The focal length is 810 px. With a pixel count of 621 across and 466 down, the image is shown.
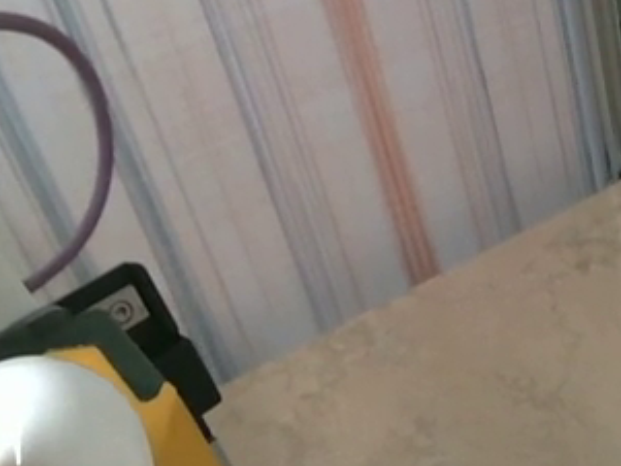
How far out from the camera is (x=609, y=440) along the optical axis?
0.54 meters

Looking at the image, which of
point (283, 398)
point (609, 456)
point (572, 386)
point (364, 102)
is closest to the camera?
point (609, 456)

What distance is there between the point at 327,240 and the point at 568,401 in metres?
0.29

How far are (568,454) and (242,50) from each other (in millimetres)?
418

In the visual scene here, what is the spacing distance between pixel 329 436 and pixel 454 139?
0.32 m

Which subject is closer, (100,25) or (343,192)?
(100,25)

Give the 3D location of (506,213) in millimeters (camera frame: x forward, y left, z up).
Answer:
(853, -211, 21)

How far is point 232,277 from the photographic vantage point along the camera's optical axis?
778mm

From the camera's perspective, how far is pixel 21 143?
67.3 centimetres

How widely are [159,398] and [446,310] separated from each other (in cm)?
59.0

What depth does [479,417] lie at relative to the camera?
60.2 cm

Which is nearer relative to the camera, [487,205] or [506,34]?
[506,34]

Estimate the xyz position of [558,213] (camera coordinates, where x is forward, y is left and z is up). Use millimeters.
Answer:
(873, -274, 21)

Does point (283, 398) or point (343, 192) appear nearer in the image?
point (283, 398)

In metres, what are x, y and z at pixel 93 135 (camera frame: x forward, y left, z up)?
(0.689, 0.179, 0.083)

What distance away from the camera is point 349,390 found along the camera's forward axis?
0.68 metres

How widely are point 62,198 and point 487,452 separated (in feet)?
1.31

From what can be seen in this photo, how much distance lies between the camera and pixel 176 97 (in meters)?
0.70

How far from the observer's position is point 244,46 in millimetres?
702

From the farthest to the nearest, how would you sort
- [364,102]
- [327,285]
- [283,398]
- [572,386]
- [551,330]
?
[327,285] → [364,102] → [283,398] → [551,330] → [572,386]

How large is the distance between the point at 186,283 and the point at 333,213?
5.94 inches

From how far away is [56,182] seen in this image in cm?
69.4

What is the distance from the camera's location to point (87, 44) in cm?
66.1
